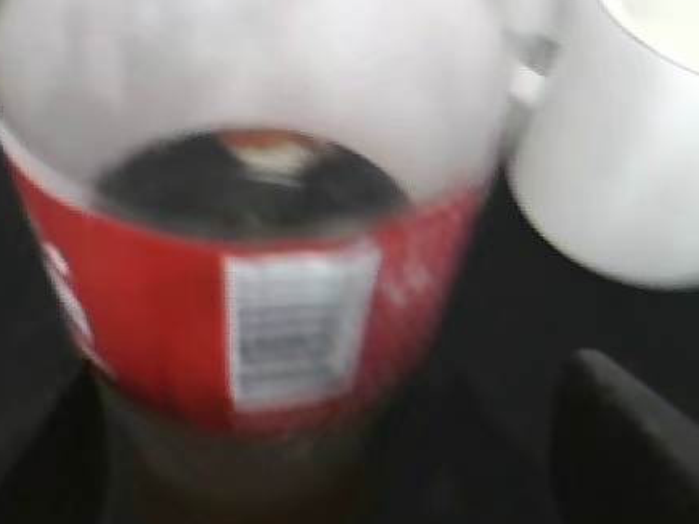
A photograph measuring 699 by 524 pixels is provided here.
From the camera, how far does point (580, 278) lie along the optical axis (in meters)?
0.213

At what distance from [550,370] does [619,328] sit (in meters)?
0.025

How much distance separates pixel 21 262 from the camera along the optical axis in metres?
0.201

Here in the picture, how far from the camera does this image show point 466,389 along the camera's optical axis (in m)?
0.185

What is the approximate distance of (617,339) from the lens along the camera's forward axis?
0.201 metres

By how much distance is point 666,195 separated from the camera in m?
0.192

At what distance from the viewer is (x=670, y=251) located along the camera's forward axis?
20.4cm

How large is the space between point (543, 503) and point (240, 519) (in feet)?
0.213

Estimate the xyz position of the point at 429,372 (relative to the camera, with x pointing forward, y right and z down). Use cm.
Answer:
(18.7, 1.9, 2.6)

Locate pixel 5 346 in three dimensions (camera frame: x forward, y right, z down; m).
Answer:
(0.185, -0.081, 0.020)

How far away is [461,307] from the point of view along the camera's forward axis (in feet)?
0.654

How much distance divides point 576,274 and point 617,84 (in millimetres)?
55

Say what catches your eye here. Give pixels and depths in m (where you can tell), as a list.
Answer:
- barcode [282, 317]
- white mug [693, 100]: 0.170 m

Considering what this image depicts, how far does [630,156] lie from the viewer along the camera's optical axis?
0.188 meters
